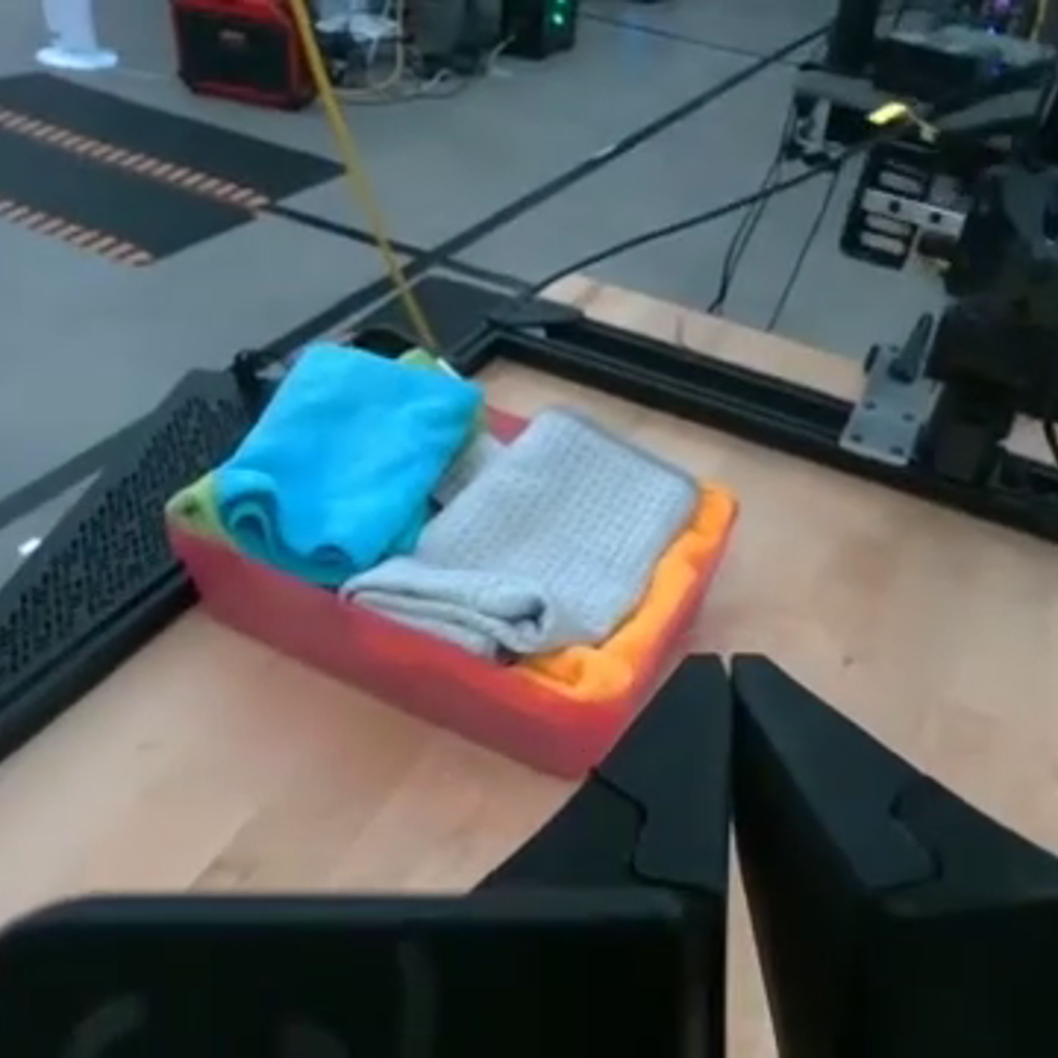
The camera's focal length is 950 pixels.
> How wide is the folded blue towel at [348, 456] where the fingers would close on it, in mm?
103 millimeters
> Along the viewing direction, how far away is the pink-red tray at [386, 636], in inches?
17.6 inches
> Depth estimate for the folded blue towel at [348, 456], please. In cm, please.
49.5 centimeters
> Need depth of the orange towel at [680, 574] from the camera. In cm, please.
50.0 centimeters
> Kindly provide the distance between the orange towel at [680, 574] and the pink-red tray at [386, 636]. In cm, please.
15.2 centimeters
